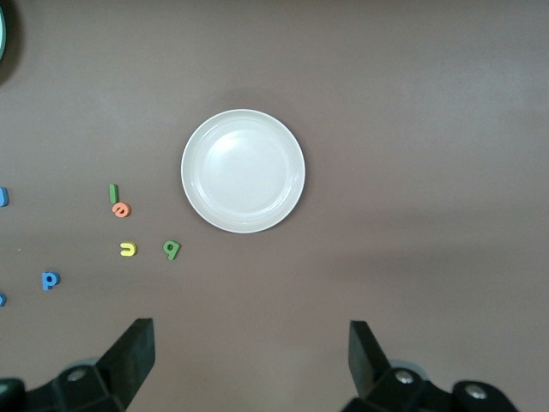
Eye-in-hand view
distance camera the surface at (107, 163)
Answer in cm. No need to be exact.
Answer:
About 56 centimeters.
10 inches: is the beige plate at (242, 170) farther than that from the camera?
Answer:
Yes.
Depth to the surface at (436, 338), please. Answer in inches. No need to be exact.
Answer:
I'd estimate 24 inches.
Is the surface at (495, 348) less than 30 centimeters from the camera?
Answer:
No.
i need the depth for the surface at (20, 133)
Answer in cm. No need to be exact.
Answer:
It's roughly 55 centimeters from the lens.
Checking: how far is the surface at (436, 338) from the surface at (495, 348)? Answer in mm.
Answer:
They're about 112 millimeters apart.
